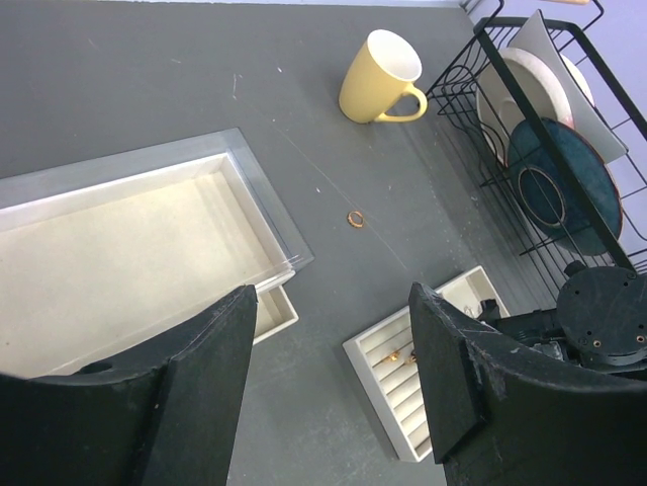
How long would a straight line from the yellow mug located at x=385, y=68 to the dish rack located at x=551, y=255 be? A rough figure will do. Taking depth into account, the yellow mug located at x=385, y=68 and the dish rack located at x=551, y=255 are 16 in apart.
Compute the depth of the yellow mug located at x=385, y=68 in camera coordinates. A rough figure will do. Looking through the camera, the yellow mug located at x=385, y=68 is about 20 in away.
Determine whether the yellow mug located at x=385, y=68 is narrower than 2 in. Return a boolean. False
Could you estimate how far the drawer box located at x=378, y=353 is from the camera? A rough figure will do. The camera depth at the drawer box located at x=378, y=353 is 17 in.
